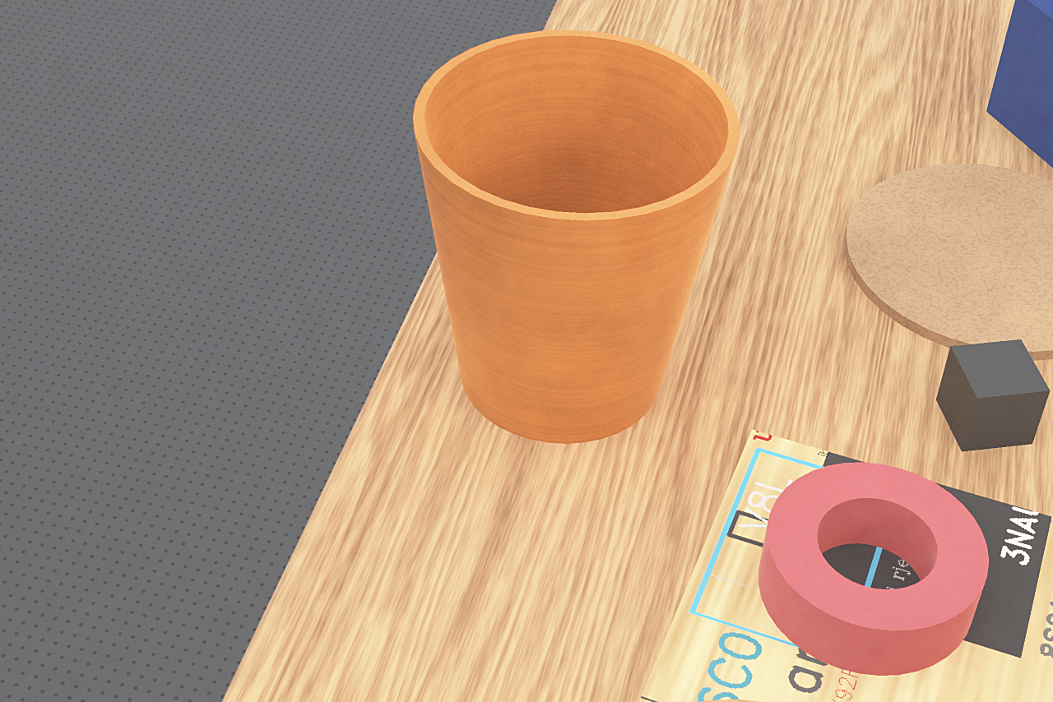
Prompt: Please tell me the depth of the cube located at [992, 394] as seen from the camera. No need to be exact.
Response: about 19 in

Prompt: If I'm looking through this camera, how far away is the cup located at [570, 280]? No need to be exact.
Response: about 18 in

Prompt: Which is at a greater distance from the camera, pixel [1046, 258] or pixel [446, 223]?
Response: pixel [1046, 258]

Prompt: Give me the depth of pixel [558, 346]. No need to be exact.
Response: about 18 in

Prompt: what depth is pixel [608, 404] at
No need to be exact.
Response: about 19 in

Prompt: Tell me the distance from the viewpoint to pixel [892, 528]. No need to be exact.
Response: about 19 in

